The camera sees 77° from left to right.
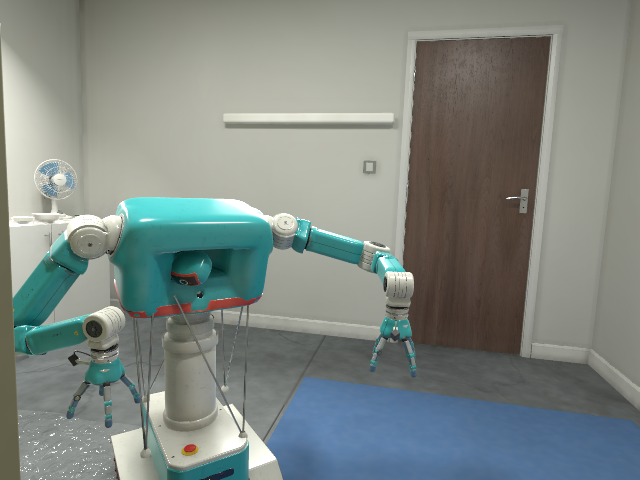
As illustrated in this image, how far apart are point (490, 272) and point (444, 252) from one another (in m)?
0.316

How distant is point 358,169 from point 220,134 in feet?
3.400

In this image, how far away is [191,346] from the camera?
4.012 feet

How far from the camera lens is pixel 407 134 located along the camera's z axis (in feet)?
8.612

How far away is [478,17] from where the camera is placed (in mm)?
2482

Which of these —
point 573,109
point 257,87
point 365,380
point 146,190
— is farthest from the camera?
point 146,190

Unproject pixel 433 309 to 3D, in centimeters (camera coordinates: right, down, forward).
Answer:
(76.6, 46.9, 271.5)

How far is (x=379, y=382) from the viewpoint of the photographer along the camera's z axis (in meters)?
2.169

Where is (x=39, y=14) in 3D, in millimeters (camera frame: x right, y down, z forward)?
(-1899, -1527, 2723)

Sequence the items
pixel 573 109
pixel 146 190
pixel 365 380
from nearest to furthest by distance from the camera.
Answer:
pixel 365 380
pixel 573 109
pixel 146 190

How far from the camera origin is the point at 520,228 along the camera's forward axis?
100.47 inches

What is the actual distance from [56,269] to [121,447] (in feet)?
2.296

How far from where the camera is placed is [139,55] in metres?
2.978

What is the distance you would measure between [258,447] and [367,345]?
1447 mm

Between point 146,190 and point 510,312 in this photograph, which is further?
point 146,190

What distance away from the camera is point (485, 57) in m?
2.497

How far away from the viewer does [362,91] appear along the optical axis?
267.0cm

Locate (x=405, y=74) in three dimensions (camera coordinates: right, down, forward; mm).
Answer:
(553, -1071, 2603)

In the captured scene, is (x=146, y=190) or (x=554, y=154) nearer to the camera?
(x=554, y=154)

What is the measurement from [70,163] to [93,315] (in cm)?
264.7

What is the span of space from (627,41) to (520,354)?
197.7 cm

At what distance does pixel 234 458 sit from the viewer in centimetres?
117.0

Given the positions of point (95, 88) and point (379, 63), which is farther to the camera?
point (95, 88)
